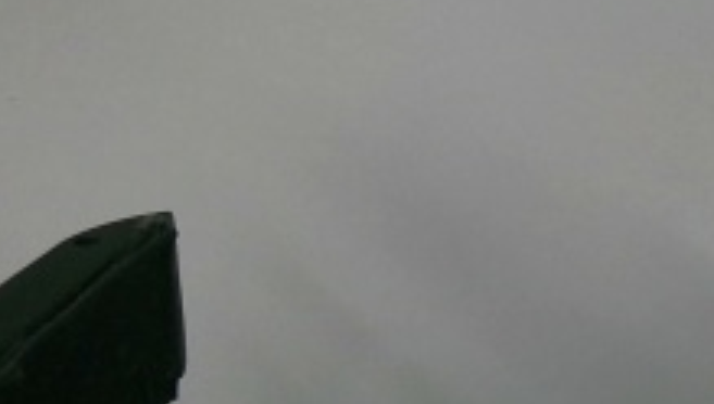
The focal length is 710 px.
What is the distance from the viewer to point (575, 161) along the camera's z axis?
17.5cm

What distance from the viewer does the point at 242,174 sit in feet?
0.609

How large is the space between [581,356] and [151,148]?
12.1 centimetres

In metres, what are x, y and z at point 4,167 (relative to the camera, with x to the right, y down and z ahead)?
(-0.090, -0.009, 0.196)

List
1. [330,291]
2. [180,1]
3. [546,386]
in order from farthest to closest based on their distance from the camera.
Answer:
[180,1] → [330,291] → [546,386]

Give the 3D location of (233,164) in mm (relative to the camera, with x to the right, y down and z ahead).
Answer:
(-31, -10, 187)

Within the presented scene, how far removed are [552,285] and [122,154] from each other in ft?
0.379

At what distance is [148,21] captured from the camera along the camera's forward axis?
9.00 inches

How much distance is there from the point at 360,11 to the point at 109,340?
0.162 meters

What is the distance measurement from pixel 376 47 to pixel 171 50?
0.201ft

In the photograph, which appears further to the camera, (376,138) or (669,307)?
(376,138)

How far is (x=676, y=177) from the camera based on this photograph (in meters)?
0.168

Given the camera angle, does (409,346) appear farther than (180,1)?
No

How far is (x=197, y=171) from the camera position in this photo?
0.616ft

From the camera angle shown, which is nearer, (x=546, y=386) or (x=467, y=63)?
(x=546, y=386)

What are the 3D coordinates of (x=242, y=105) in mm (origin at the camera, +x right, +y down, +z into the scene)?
(-30, -27, 200)

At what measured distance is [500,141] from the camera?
18.2cm

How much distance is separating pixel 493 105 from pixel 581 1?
0.054m

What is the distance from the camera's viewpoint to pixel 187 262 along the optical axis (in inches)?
6.73

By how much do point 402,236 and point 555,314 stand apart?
0.132ft

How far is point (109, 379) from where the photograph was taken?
0.078 meters

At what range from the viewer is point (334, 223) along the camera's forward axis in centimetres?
17.2

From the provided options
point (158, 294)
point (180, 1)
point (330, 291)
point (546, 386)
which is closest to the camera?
point (158, 294)
